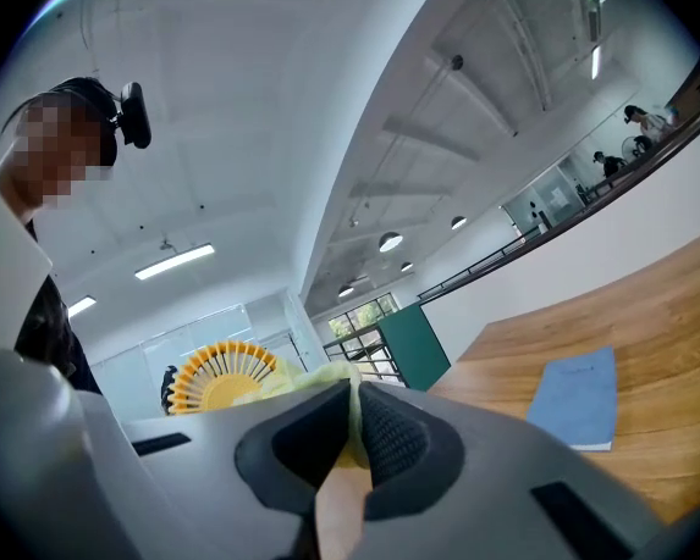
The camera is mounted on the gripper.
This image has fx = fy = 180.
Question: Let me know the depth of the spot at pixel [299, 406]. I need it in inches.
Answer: The spot at pixel [299, 406] sits about 2.6 in away.

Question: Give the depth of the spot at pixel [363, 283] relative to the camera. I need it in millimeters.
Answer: It's roughly 6191 mm from the lens.

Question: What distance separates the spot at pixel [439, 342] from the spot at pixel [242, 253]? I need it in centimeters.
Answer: roughly 398.9 cm

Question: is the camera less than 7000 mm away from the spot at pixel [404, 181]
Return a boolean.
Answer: True

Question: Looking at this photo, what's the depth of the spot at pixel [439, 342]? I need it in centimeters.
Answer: Maybe 100.6 cm.

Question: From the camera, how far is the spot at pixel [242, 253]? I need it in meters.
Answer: Roughly 3.646 m from the viewpoint.

